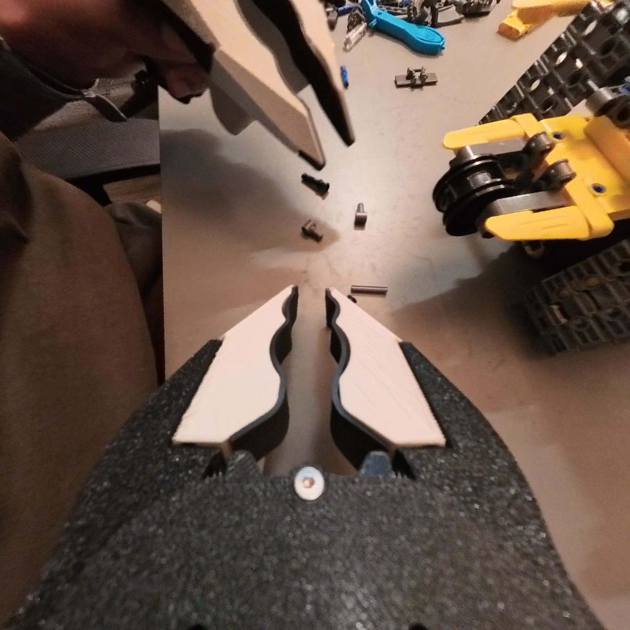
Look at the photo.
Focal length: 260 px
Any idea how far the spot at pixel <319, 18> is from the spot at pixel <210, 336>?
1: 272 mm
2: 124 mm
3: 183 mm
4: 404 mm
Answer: 3
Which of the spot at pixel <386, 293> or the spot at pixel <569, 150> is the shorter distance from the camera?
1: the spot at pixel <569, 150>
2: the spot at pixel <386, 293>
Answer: 1
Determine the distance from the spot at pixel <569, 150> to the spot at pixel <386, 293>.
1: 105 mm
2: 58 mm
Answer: 1
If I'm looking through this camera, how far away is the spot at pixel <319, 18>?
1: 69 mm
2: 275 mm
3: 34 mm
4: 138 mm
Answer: 4
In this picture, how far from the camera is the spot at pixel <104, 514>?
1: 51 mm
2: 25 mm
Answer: 1
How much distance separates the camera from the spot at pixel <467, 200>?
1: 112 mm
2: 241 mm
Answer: 1
